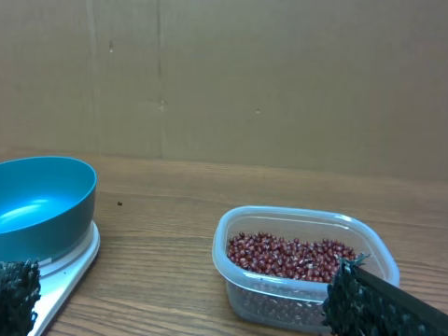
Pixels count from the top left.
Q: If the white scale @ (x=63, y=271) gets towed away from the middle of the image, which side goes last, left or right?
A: right
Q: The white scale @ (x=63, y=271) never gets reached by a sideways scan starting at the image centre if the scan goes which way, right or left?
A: right
